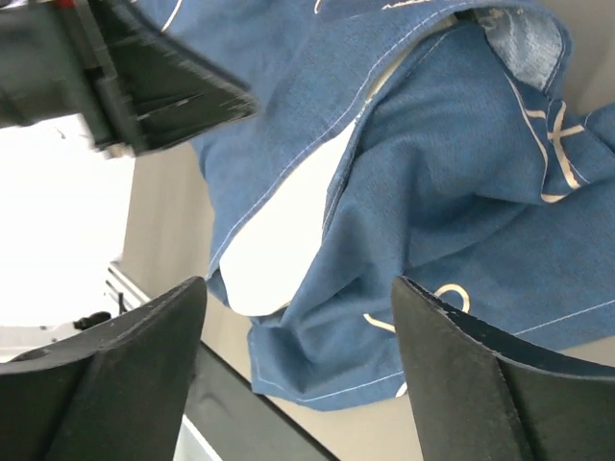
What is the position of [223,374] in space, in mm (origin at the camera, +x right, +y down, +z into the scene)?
(-113, 189, 505)

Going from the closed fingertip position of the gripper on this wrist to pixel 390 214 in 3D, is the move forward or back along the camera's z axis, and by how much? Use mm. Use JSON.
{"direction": "forward", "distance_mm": 75}

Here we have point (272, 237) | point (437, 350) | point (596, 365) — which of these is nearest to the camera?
point (596, 365)

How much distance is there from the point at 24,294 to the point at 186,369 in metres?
0.819

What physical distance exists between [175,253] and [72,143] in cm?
34.2

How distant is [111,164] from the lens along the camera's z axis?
2.589 feet

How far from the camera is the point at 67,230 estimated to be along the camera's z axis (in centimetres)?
76.7

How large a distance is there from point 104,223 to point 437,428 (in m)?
0.858

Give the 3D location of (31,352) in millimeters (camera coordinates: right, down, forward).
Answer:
(-56, 24, 76)

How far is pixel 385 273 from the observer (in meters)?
0.245

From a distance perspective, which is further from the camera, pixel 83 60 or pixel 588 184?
pixel 588 184

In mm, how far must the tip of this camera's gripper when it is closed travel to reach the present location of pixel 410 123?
122

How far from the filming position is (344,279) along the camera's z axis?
0.280 metres

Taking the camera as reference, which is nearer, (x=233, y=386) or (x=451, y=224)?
(x=451, y=224)

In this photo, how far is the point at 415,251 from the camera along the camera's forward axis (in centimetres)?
23.6

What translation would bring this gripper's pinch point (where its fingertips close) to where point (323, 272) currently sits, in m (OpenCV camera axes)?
(0.015, 0.007, 0.117)

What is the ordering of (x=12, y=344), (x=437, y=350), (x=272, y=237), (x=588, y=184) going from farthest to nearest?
(x=12, y=344)
(x=272, y=237)
(x=588, y=184)
(x=437, y=350)

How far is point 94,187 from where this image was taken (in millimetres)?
778

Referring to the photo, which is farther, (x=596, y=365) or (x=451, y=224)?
(x=451, y=224)

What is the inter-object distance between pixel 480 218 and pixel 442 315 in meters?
0.164

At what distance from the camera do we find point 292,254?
0.978 ft

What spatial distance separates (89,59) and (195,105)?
61 mm

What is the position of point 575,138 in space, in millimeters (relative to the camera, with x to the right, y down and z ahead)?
(157, -56, 219)

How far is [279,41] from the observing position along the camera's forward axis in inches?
12.53

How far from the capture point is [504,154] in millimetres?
205

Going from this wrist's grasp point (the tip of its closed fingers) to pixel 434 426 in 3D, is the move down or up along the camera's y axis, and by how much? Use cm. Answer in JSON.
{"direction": "down", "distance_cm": 3.2}

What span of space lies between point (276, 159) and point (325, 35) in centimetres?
9.1
